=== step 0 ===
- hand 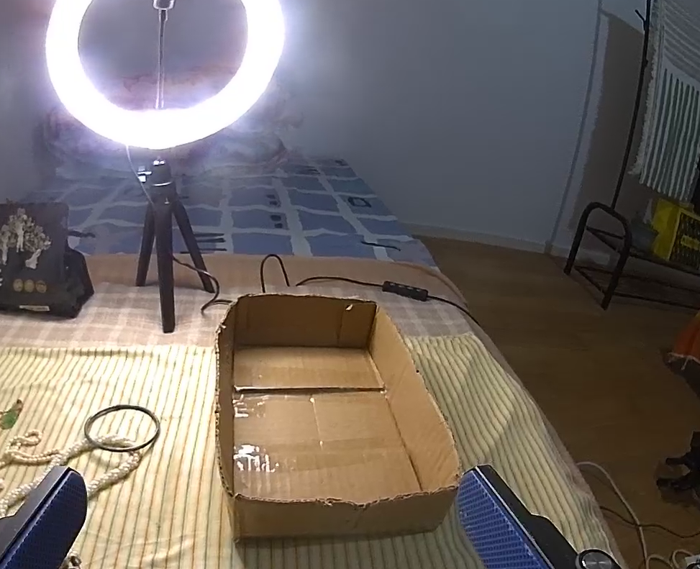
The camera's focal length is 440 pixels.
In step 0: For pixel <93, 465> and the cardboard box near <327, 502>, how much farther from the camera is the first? approximately 5.0 cm
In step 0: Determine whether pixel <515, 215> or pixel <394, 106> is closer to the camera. pixel <394, 106>
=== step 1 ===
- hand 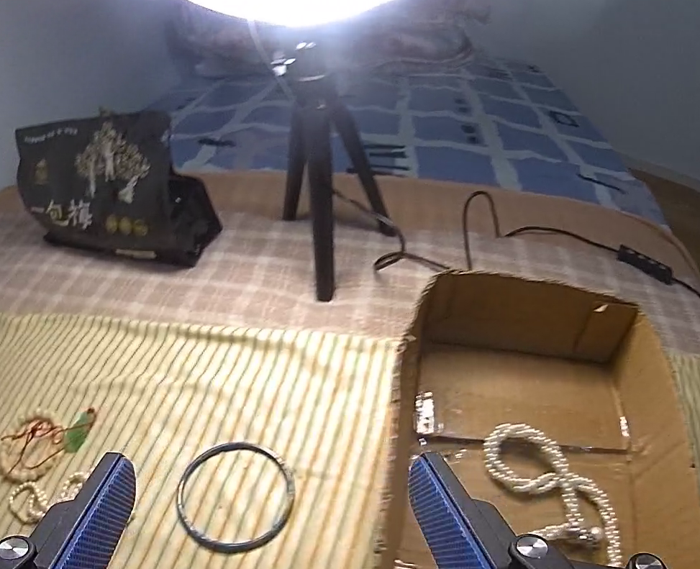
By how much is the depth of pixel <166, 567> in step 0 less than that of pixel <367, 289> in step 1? 13.1 cm
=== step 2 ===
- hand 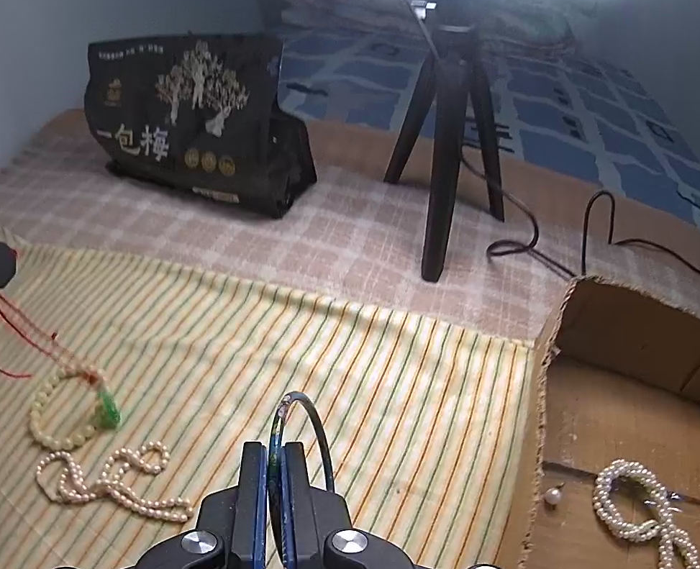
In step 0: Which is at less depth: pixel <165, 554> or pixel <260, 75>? pixel <165, 554>
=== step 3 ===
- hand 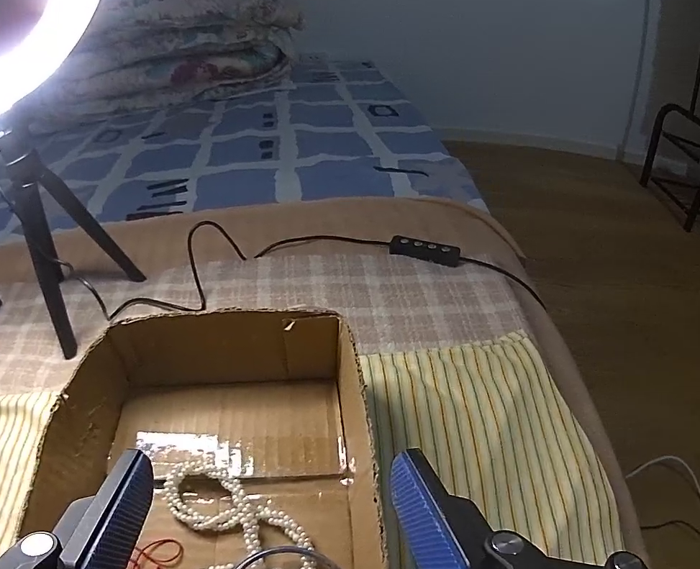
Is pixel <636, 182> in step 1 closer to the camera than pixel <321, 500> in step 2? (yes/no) no
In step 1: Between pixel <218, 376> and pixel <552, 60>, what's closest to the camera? pixel <218, 376>
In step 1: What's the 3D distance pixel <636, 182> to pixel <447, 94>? approximately 42.6 cm
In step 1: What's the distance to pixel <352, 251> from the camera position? approximately 40.9 cm
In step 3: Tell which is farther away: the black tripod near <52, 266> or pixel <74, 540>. the black tripod near <52, 266>
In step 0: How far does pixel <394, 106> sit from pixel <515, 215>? approximately 78.0 cm
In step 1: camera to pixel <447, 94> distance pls approximately 86.2 cm
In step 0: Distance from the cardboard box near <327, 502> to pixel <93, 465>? approximately 20.3 cm
